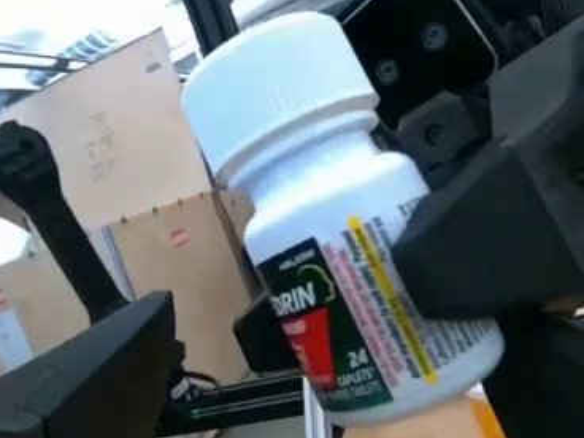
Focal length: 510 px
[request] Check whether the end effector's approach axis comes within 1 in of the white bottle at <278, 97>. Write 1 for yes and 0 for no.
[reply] 0
